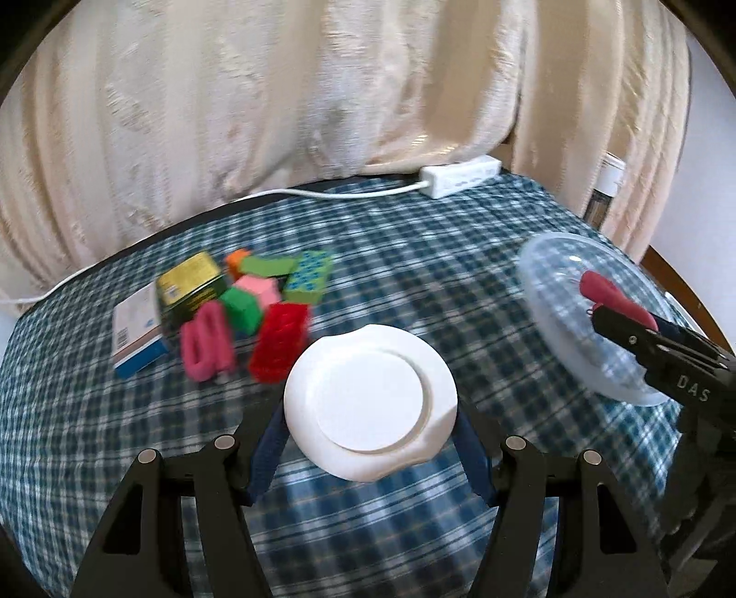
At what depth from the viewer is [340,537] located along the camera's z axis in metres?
0.126

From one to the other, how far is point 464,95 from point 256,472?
1.563ft

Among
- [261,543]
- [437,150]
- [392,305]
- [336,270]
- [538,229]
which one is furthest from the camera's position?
[437,150]

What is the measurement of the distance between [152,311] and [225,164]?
0.819 ft

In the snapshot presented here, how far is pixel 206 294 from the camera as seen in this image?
23.5 centimetres

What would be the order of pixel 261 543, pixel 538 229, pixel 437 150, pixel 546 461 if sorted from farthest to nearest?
pixel 437 150
pixel 538 229
pixel 261 543
pixel 546 461

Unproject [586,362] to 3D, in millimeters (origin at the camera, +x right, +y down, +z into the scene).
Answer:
(159, 37, 160)

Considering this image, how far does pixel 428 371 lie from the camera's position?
10.8 cm

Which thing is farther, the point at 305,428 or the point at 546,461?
the point at 305,428

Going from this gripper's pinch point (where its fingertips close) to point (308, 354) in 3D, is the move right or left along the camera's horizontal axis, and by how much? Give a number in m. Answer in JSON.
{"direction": "left", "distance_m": 0.024}

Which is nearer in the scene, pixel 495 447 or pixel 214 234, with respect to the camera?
pixel 495 447

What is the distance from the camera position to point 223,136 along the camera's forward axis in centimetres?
30.9

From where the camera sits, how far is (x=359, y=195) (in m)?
0.370

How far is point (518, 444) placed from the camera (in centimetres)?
7.2

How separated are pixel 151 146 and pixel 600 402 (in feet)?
2.012

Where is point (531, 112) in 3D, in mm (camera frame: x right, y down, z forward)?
(346, -426, 416)

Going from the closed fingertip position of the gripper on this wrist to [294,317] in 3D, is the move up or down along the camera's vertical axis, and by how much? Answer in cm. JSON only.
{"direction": "up", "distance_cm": 3.0}

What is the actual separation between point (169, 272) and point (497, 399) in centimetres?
32.8

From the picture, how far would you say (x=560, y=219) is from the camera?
0.370 m

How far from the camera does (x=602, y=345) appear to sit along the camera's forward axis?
0.209 metres

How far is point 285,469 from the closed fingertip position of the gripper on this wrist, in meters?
0.087

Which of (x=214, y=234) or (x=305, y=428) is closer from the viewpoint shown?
(x=305, y=428)

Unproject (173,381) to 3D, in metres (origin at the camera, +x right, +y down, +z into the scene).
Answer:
(-0.167, 0.059, 0.194)

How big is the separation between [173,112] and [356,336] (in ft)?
1.375

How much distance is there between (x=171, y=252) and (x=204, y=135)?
176mm

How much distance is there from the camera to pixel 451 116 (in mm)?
350

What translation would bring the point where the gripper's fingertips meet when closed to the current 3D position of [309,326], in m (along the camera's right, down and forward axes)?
(-0.050, -0.022, 0.105)
